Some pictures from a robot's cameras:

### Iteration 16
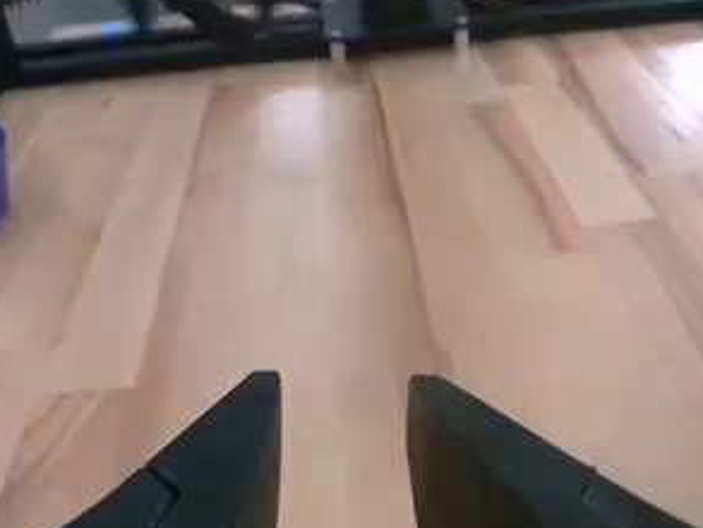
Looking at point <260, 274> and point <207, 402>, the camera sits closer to point <207, 402>.

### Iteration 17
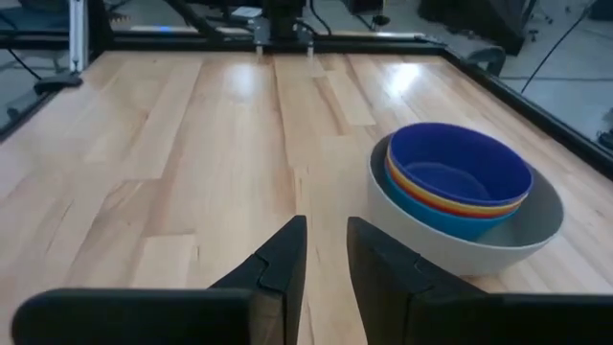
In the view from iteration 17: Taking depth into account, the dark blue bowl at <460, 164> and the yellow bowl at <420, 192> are 10.0 cm apart.
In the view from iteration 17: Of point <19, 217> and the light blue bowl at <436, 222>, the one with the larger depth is point <19, 217>.
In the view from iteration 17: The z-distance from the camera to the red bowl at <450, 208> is 23.1 cm.
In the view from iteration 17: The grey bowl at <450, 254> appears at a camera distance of 22.7 cm.
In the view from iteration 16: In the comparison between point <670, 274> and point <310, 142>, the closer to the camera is point <670, 274>.
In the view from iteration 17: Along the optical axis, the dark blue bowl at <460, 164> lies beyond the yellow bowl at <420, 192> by 7.1 cm.
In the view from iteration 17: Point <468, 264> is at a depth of 22.8 cm.
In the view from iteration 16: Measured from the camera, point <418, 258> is 42.5 cm away.
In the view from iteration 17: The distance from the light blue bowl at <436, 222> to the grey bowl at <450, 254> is 2.5 cm.
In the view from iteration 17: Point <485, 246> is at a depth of 21.0 cm.
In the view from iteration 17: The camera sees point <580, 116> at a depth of 262.4 cm.
